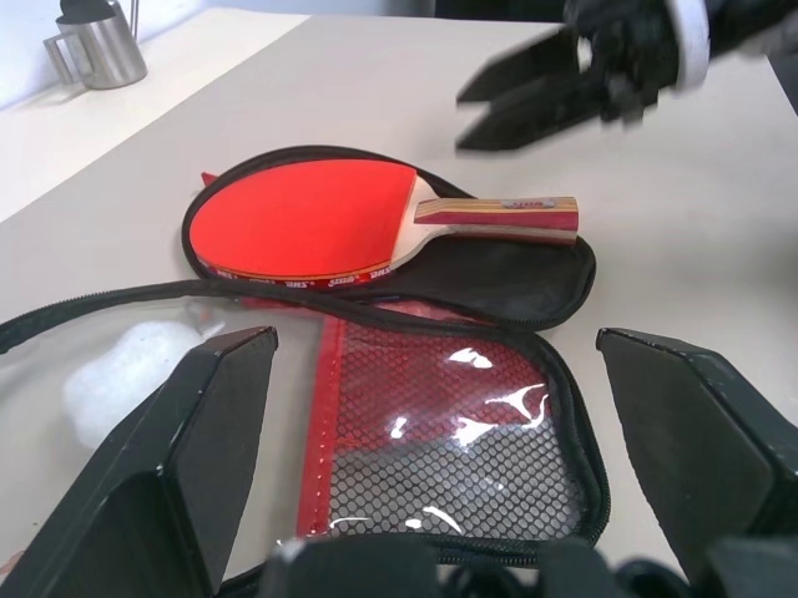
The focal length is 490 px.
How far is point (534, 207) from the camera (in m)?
0.309
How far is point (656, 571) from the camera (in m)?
0.061
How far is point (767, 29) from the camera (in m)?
0.206
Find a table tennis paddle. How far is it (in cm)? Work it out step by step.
Location: (281, 246)
Endpoints: (190, 223), (576, 223)
Size in the image = 576 - 190 = 386 px
Actual size ~ 25.9 cm
Distance = focal length * actual size / size in the image = 490 * 25.9 / 386 = 32.9 cm
